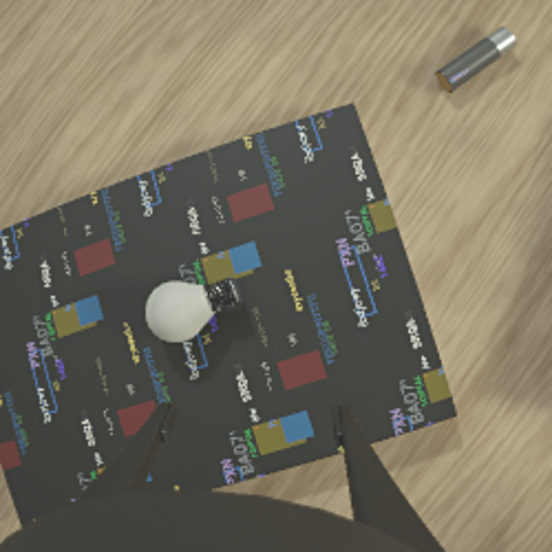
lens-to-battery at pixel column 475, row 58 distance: 0.31m
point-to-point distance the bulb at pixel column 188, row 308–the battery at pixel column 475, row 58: 0.20m
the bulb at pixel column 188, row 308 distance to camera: 0.28m
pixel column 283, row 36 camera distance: 0.33m
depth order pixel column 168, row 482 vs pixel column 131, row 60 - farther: pixel column 131, row 60
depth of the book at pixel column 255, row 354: 0.30m
